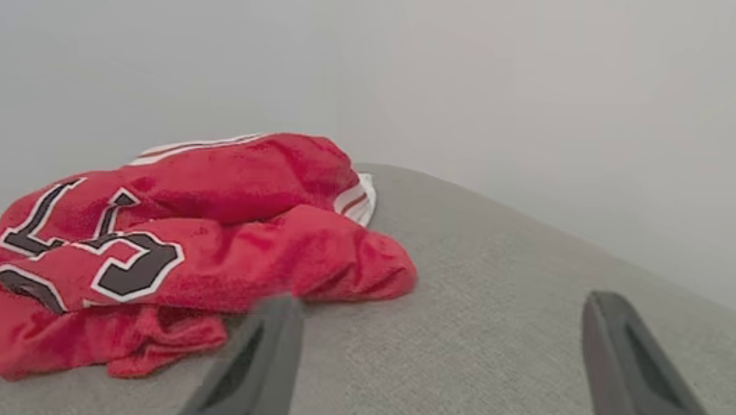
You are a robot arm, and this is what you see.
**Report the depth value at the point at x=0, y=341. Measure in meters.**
0.345 m

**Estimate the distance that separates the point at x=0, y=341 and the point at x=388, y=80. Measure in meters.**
0.496 m

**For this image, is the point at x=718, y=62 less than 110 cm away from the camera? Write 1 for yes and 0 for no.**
1

